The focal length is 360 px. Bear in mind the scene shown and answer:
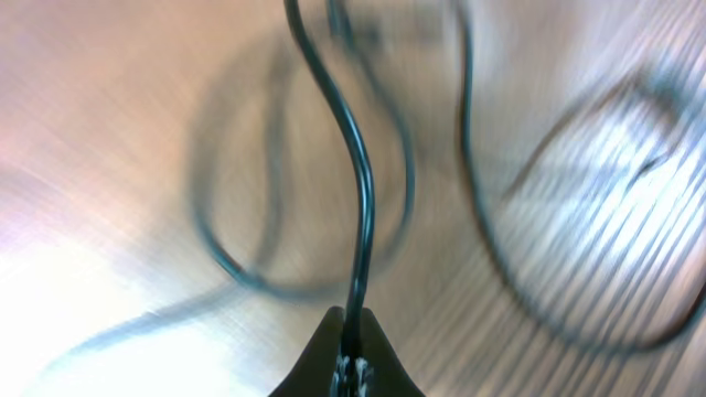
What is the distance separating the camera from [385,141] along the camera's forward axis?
0.188 m

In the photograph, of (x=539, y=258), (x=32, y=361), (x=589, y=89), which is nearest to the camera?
(x=32, y=361)

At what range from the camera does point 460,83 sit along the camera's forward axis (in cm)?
20.1

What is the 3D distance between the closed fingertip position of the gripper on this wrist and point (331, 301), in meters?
0.076

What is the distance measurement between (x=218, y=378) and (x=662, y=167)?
0.265 m

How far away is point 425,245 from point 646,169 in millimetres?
143

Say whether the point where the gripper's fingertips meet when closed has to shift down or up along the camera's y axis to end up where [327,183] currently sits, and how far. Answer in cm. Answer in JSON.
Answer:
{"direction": "up", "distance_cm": 4.2}

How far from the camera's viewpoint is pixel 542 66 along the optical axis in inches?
8.29

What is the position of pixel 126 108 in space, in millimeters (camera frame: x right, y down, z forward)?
(-112, -45, 175)

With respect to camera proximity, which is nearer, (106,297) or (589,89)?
(106,297)

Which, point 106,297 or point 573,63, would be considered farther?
point 573,63

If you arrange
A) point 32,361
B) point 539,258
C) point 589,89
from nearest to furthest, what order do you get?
point 32,361 < point 539,258 < point 589,89

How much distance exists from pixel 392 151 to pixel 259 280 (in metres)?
0.092

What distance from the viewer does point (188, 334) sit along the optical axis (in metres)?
0.159

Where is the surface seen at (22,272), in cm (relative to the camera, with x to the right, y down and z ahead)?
(-14.5, 3.2, 15.5)

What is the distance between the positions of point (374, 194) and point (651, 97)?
18.5 cm

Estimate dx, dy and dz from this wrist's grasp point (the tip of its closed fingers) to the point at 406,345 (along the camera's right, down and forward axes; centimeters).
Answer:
(2.6, 3.6, 7.5)

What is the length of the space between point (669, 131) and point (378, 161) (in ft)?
0.591

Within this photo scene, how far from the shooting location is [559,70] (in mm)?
211

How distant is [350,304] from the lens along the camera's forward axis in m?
0.170

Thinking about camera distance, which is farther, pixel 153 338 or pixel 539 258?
pixel 539 258

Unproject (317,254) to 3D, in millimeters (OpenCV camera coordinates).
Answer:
(-18, 26, 173)

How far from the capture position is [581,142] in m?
0.203

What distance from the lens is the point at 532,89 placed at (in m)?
0.206

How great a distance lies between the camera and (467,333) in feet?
0.572

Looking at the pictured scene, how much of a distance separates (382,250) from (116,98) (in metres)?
0.151

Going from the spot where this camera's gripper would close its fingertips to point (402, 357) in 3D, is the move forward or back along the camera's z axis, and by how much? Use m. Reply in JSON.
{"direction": "forward", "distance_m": 0.073}
